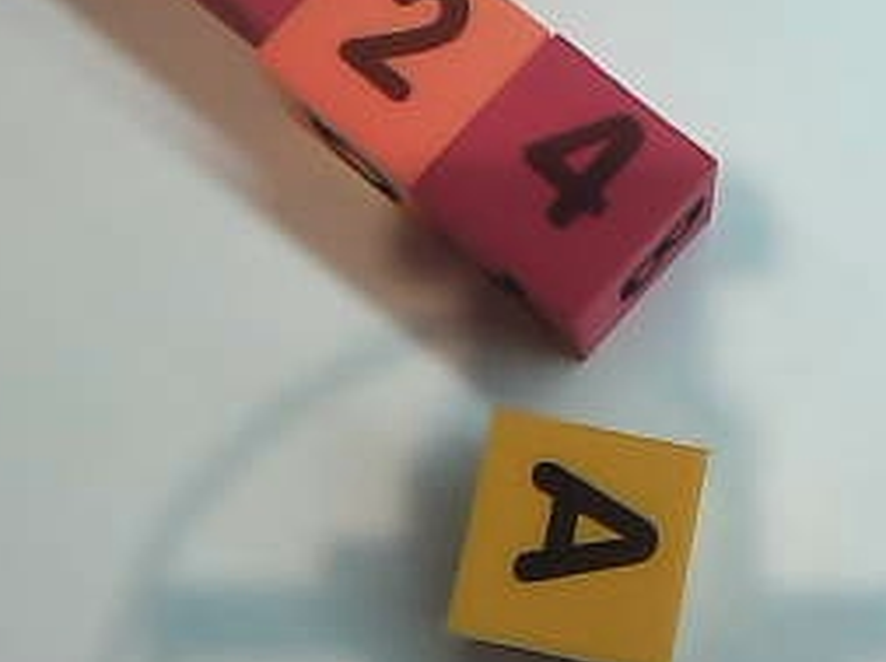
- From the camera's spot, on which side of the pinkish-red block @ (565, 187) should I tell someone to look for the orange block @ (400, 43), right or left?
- Left
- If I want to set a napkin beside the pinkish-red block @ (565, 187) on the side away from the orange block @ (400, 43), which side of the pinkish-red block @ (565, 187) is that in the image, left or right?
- Right
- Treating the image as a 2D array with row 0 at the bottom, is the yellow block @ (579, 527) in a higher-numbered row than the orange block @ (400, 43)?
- No
